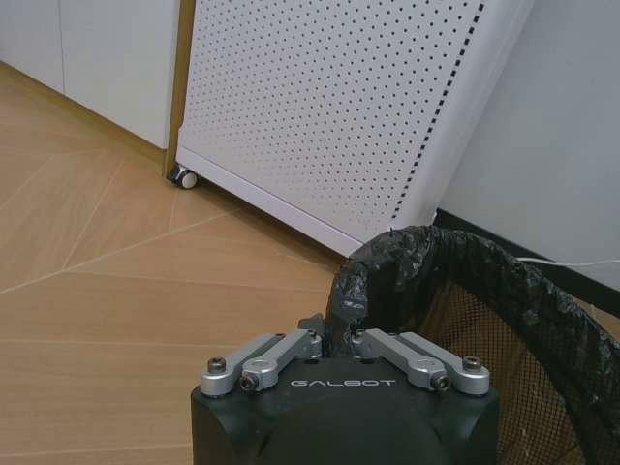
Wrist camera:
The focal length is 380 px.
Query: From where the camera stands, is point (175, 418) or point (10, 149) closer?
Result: Point (175, 418)
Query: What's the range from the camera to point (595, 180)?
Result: 34.7 in
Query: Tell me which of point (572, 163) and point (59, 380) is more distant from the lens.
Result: Point (572, 163)
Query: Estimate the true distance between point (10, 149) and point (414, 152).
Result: 34.5 in
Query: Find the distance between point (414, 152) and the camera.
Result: 23.6 in
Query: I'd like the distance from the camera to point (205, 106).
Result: 31.4 in
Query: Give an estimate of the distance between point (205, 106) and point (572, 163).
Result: 33.4 in
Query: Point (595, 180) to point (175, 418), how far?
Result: 39.0 in
